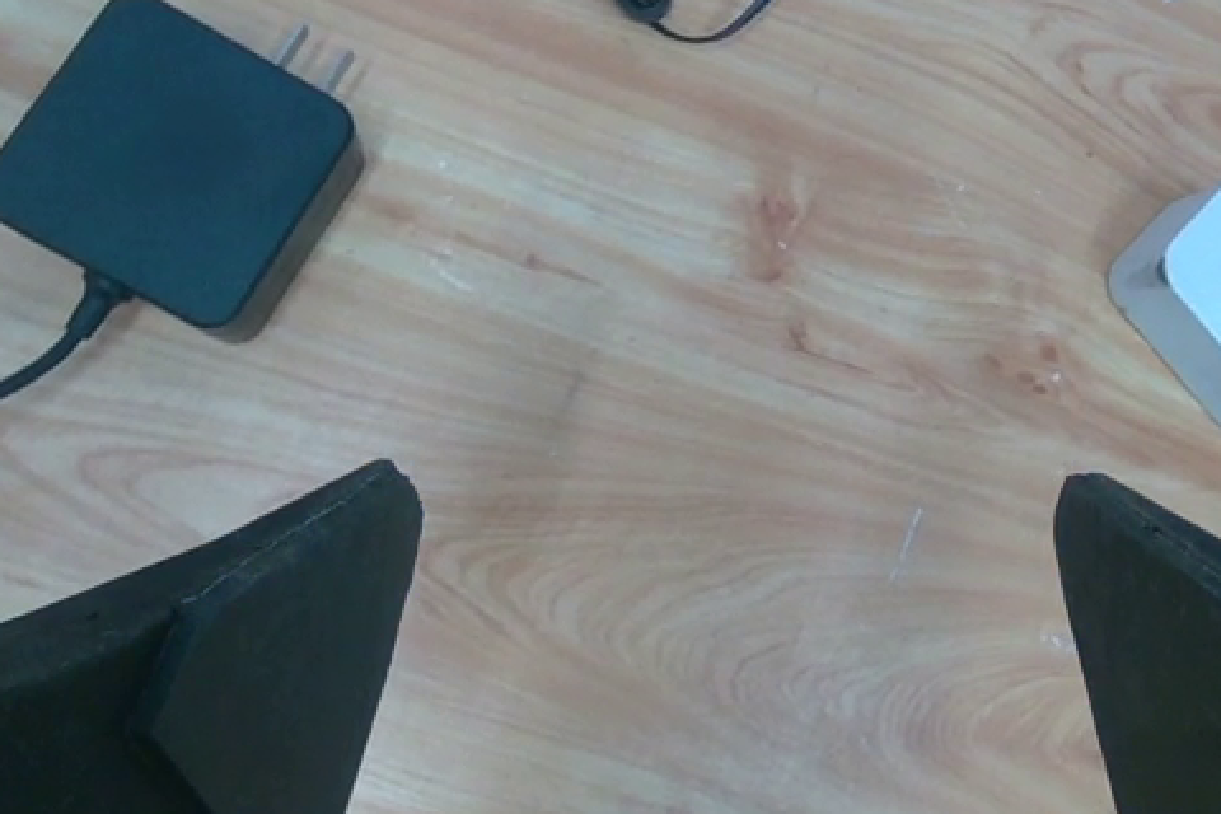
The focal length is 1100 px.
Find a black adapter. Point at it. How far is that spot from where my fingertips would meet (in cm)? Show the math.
Where the fingertips would meet: pixel (739, 486), depth ≈ 14.9 cm
Black adapter: pixel (174, 171), depth ≈ 24.9 cm
Ahead = object depth − fingertip depth = 24.9 − 14.9 = 10.0 cm
Right of the fingertips ≈ -12.9 cm
Down from the fingertips ≈ -5.9 cm
Total distance = √(ahead² + right² + down²) = √(10.0² + (-12.9)² + (-5.9)²) = 17.4 cm
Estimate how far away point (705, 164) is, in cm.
31.2
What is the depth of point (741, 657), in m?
0.296
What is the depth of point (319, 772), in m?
0.116
